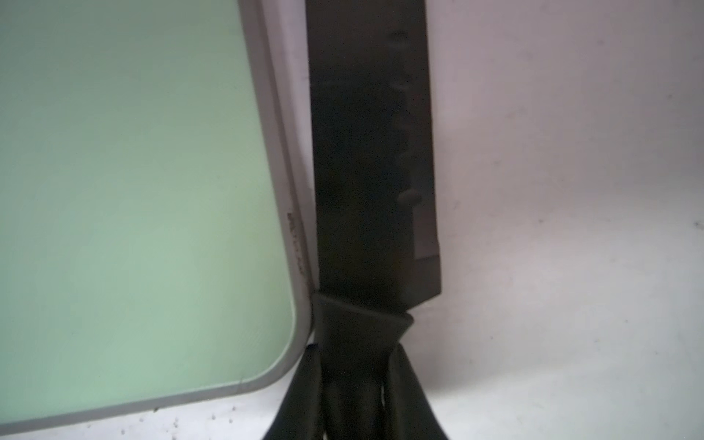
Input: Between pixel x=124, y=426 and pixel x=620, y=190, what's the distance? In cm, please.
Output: 19.8
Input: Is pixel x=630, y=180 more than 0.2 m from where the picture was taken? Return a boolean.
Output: False
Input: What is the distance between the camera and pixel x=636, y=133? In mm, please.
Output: 84
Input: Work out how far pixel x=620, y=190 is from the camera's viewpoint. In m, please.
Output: 0.087
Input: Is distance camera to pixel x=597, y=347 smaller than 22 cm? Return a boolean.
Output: True
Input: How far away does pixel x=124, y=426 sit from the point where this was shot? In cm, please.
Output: 9.3
